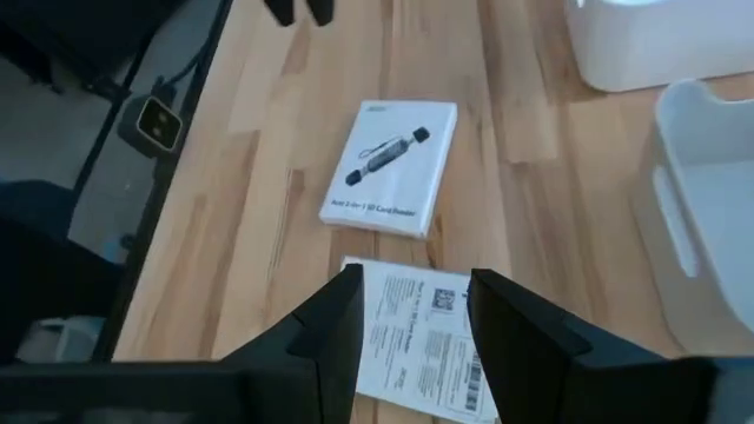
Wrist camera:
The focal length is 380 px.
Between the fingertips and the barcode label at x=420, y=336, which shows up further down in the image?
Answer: the barcode label at x=420, y=336
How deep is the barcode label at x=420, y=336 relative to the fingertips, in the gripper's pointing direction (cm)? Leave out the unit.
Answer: 9.6
